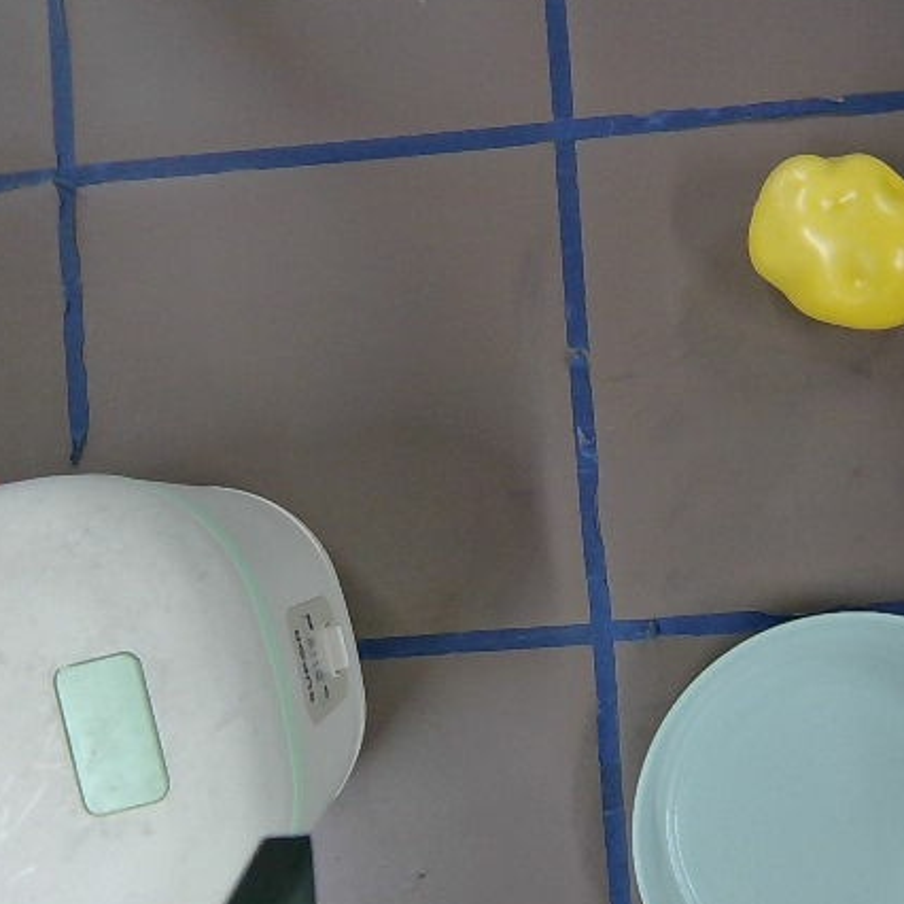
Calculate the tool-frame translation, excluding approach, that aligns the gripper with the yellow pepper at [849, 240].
You'd go 4.8 in to the right and 5.6 in up.
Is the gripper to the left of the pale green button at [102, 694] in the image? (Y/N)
N
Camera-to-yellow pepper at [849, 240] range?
The depth is 16.5 in.
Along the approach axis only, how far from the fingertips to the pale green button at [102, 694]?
Around 5.0 in to go.
